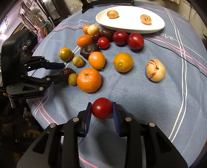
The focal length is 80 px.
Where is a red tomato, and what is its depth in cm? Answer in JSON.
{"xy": [102, 108], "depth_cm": 10.3}
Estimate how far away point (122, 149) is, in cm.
10.0
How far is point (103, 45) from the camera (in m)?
0.17
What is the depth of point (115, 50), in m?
0.18
